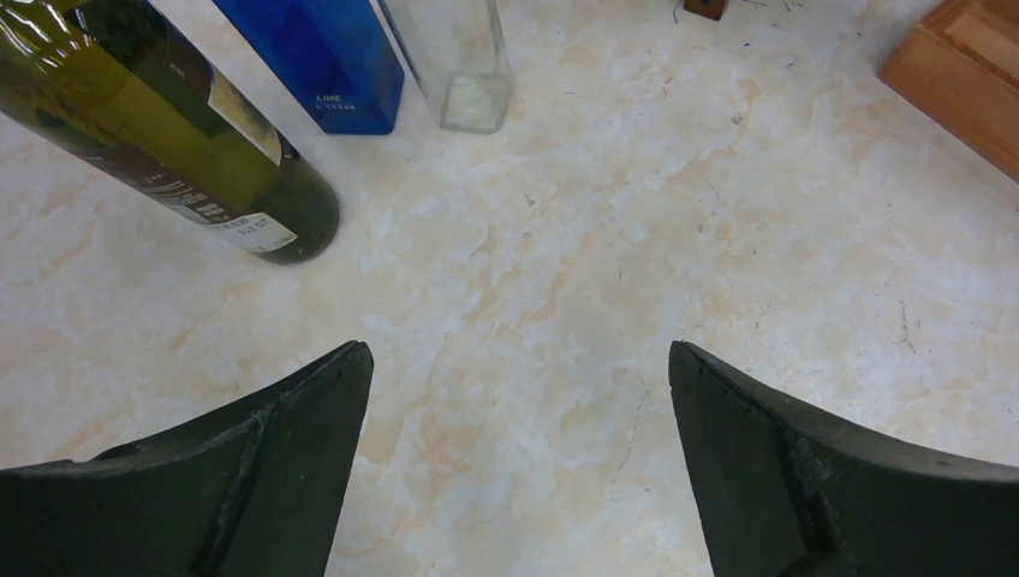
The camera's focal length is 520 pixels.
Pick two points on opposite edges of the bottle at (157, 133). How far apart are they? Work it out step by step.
Actual span ≈ 7.1 cm
Edge pixels: (128, 184), (203, 56)
Apparent span = sqrt((203 - 128)^2 + (184 - 56)^2) = 148 px
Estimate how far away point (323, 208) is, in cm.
35.2
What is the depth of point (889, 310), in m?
0.311
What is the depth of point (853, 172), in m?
0.338
